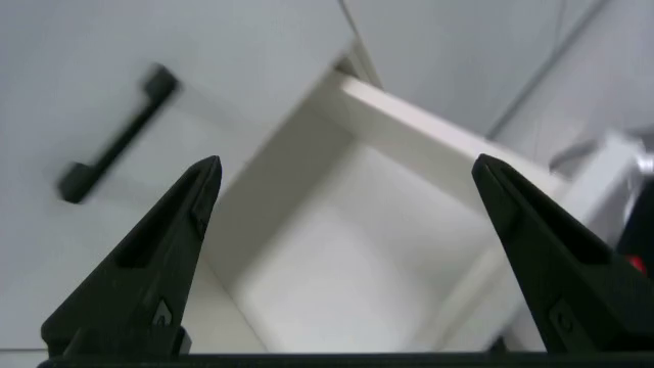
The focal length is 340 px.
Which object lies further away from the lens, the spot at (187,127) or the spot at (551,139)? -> spot at (551,139)
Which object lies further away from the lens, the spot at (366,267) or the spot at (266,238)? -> spot at (266,238)
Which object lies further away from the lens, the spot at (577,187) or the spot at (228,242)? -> spot at (228,242)
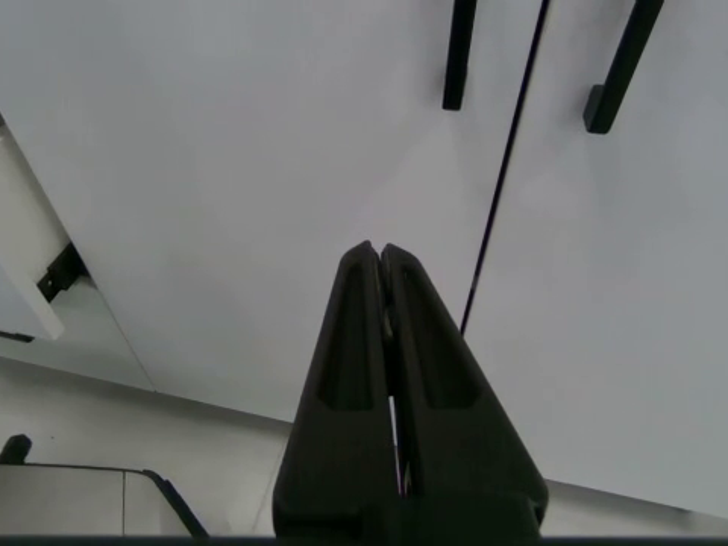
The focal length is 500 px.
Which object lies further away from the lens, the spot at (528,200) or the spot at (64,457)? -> spot at (64,457)
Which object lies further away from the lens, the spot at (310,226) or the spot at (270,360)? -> spot at (270,360)
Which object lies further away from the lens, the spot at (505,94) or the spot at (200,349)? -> spot at (200,349)
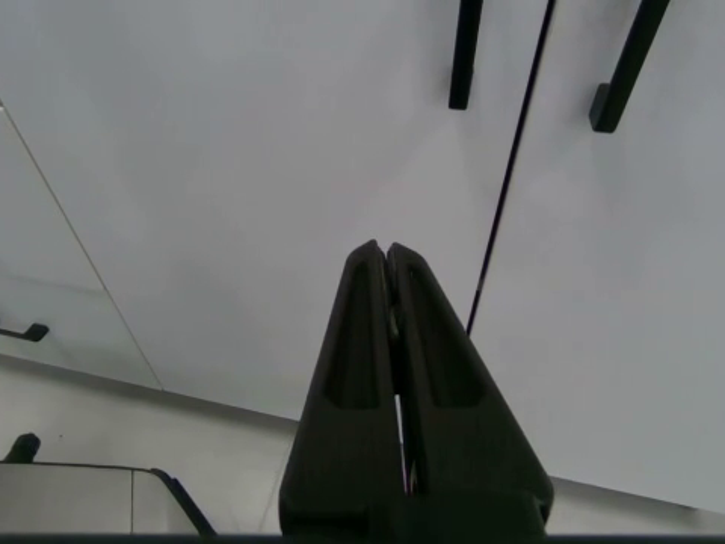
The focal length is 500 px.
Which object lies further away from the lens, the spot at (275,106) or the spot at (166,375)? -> spot at (166,375)
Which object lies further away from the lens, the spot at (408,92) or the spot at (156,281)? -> spot at (156,281)
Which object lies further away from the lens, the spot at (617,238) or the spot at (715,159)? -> spot at (617,238)
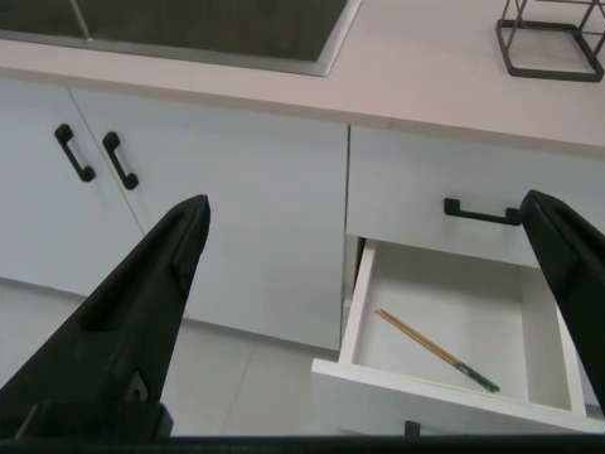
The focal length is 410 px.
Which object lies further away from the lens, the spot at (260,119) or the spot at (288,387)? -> spot at (288,387)
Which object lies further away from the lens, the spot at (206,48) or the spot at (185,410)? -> spot at (185,410)
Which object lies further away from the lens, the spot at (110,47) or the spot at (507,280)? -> spot at (507,280)
